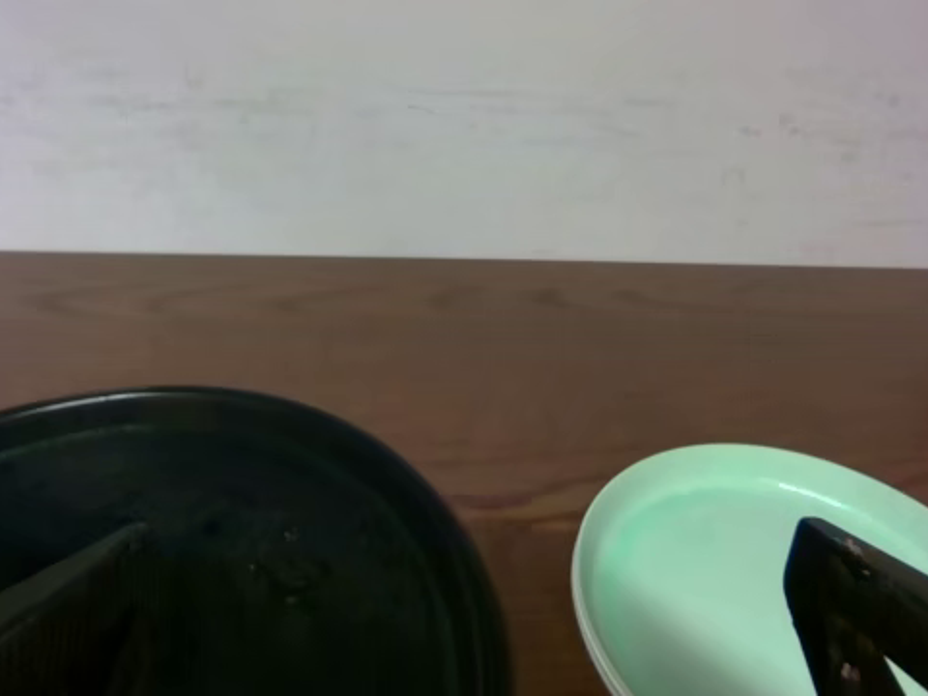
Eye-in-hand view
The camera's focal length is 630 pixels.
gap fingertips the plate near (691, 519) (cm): 26
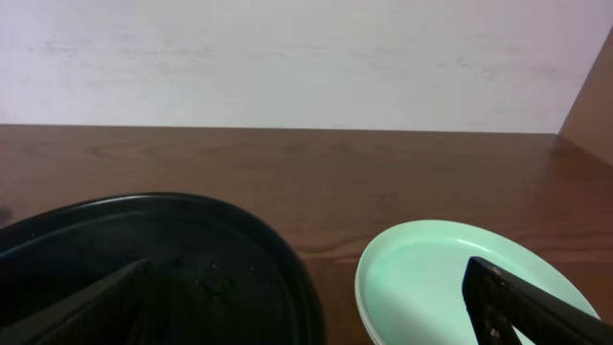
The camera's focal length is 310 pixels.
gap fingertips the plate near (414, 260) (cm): 25
